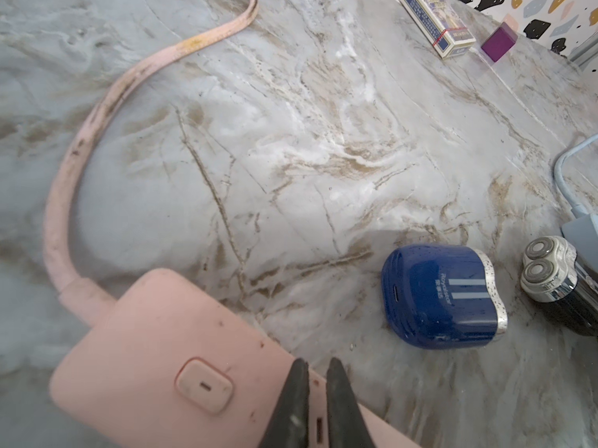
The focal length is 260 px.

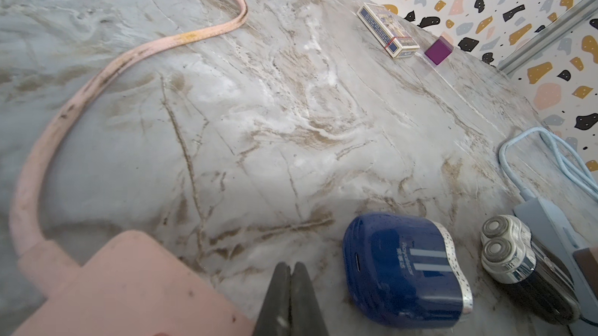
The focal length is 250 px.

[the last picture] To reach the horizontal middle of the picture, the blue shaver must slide left.
